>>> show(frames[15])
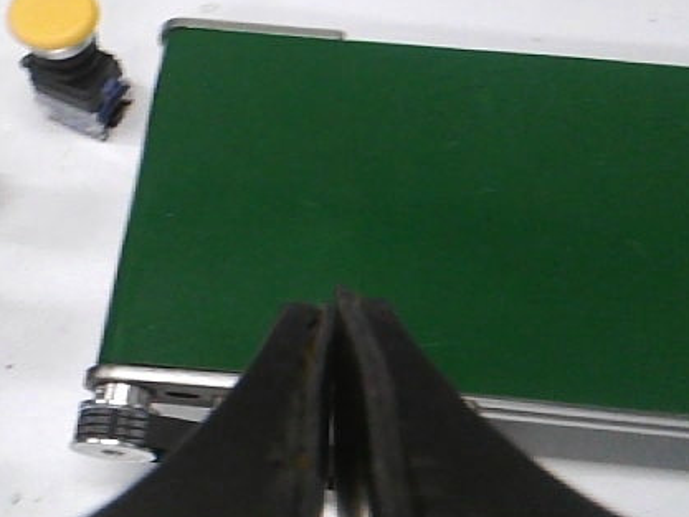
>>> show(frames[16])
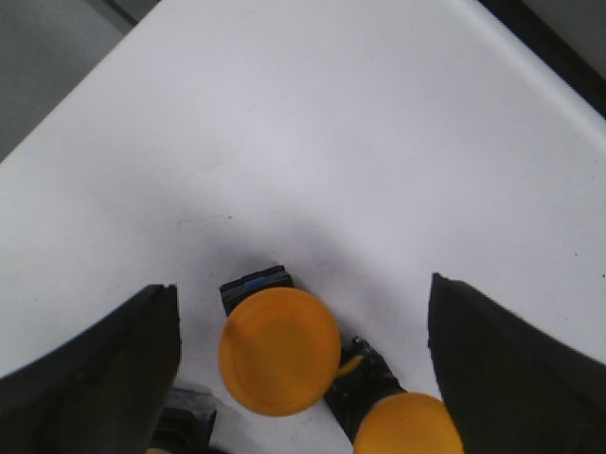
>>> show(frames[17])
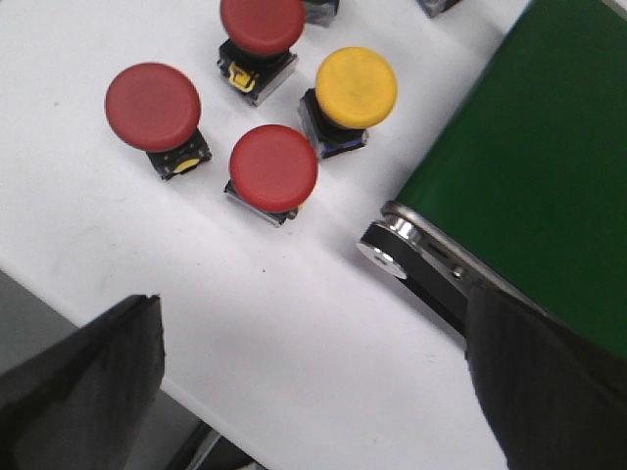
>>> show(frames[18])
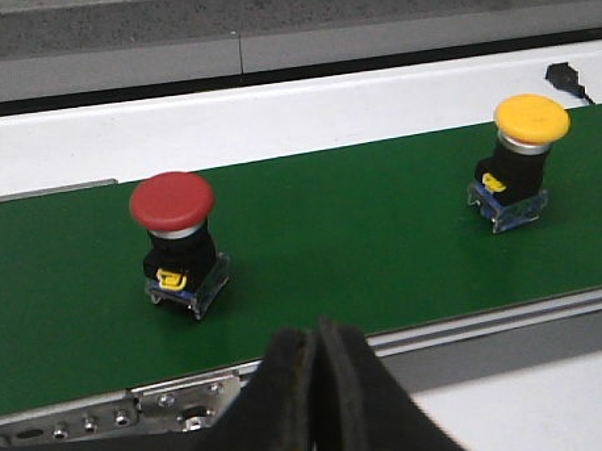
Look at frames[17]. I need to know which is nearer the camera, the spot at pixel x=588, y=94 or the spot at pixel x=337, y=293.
The spot at pixel x=588, y=94

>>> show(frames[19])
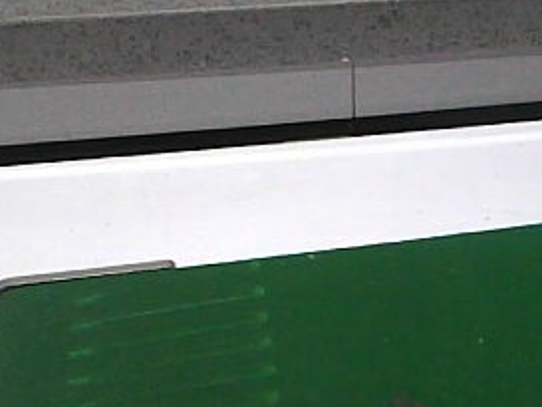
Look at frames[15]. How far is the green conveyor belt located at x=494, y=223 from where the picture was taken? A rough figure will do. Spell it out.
Thirty-one centimetres

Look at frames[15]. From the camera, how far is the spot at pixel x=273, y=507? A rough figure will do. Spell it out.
Seven centimetres

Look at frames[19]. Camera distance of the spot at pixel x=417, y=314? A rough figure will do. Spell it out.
Forty centimetres

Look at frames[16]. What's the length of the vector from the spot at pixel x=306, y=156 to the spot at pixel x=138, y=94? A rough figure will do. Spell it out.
Eight centimetres

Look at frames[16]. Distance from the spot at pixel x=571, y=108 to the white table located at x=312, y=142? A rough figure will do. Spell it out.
Fourteen centimetres

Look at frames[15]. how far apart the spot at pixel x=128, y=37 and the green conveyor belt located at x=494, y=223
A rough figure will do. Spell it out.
Twenty-three centimetres

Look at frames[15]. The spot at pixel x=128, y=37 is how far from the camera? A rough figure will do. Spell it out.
Forty-two centimetres

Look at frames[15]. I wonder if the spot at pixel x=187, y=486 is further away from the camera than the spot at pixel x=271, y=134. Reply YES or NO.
NO

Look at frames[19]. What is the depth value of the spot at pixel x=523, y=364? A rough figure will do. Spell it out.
Thirty-eight centimetres

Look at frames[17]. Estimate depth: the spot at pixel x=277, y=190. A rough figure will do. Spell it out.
Twenty-one centimetres

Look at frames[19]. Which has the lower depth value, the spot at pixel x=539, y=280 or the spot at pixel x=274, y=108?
The spot at pixel x=539, y=280

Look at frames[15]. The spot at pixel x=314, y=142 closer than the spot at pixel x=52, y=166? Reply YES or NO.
YES

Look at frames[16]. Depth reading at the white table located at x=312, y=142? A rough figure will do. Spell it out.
Twenty-three centimetres

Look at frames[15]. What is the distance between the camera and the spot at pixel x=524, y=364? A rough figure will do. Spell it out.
Twenty-nine centimetres

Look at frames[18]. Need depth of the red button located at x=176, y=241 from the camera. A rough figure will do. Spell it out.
Thirty centimetres

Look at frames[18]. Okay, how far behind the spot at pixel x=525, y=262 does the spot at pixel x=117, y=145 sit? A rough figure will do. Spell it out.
Eighteen centimetres

